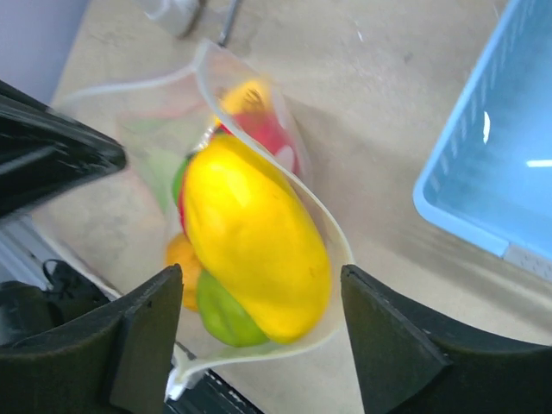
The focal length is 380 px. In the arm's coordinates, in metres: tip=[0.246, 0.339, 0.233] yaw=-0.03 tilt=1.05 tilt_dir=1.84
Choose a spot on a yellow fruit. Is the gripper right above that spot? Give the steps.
Yellow fruit: at (256, 233)
Where the gripper would land: (304, 277)
Gap right in the image ~ -0.017 m
Gap up in the image ~ 0.022 m
Image right, in the arm's axes = (cos(yaw), sin(yaw)) = (cos(-0.03), sin(-0.03)) = (1.000, -0.030)
Image up, in the arm's axes = (-sin(yaw), cos(yaw)) = (0.030, 1.000)
Move = gap right * image right + gap up * image up = -0.017 * (1.000, -0.030) + 0.022 * (0.030, 1.000) = (-0.016, 0.023) m
New position = tip + move = (0.246, 0.339) + (-0.016, 0.023) = (0.230, 0.362) m
Length of the move = sqrt((-0.016)**2 + 0.023**2) = 0.028 m
Lined up (within 0.02 m)? 0.028 >= 0.02, so no
